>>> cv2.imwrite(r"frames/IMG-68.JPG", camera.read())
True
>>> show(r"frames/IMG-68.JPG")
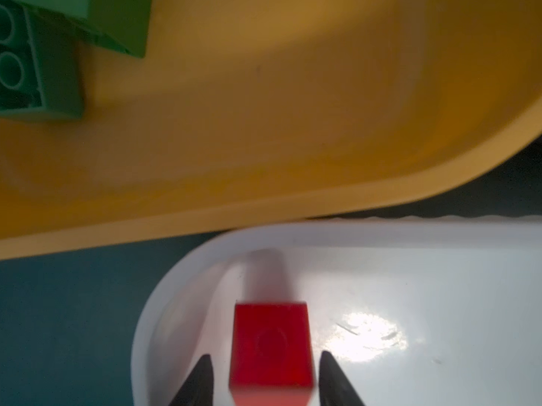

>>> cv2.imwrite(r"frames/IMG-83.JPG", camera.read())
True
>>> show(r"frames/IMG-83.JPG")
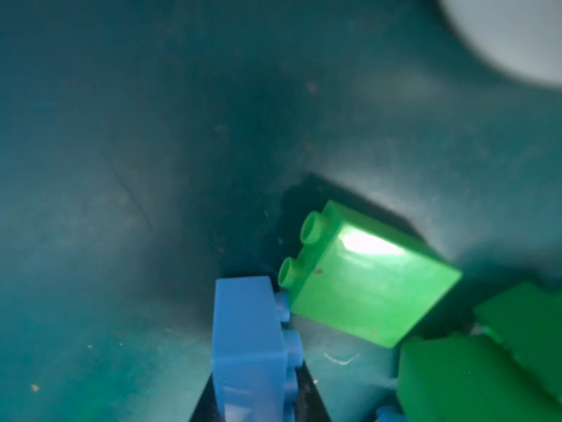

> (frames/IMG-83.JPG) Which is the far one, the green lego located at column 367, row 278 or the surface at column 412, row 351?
surface at column 412, row 351
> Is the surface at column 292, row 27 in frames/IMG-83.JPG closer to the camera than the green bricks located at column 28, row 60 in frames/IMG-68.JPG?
yes
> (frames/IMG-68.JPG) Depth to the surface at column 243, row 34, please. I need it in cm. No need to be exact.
11
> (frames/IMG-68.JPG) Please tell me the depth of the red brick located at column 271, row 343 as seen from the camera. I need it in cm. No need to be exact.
9
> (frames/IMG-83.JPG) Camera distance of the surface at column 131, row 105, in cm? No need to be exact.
6
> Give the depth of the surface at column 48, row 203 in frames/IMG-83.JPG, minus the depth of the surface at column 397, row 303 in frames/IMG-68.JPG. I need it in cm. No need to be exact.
-5
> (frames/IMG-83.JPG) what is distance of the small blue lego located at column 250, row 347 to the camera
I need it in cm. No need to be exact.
6
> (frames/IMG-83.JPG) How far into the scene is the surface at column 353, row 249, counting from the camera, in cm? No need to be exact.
6
